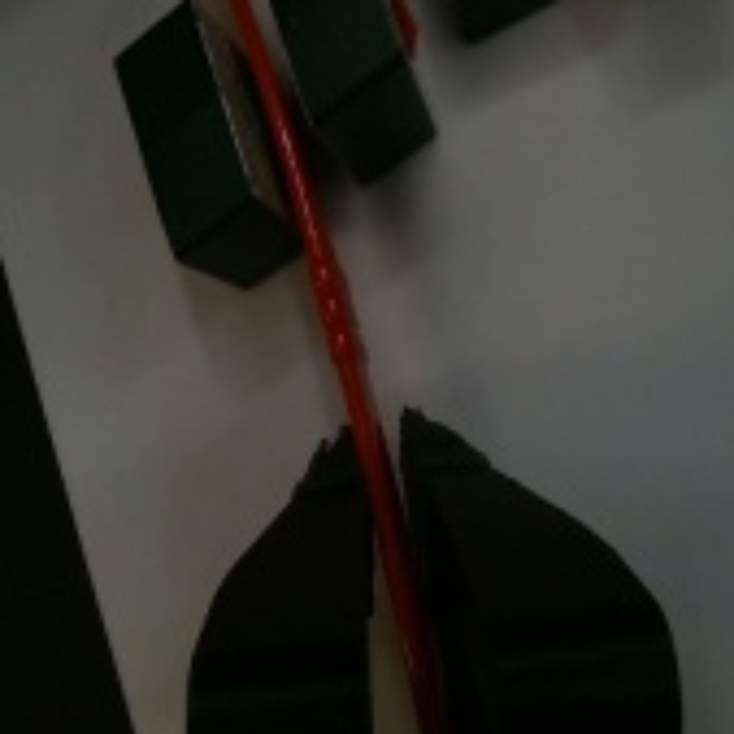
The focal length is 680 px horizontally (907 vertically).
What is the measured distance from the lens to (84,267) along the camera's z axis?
0.17 meters

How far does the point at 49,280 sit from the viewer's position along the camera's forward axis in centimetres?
17.6

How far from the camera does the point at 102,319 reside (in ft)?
0.56

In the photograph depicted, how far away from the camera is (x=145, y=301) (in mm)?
168

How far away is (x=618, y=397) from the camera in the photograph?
0.14 meters

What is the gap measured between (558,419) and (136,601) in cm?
10.5

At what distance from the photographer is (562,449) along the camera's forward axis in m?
0.14

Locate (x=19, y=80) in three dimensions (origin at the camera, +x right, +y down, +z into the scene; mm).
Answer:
(-91, -56, 179)

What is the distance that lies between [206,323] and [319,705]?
0.10 metres

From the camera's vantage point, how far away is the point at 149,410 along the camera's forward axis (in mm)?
167

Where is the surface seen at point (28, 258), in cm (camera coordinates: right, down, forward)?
(-8.9, -2.1, 17.8)

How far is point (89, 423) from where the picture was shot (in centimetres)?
17.2

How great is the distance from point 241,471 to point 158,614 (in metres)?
0.03
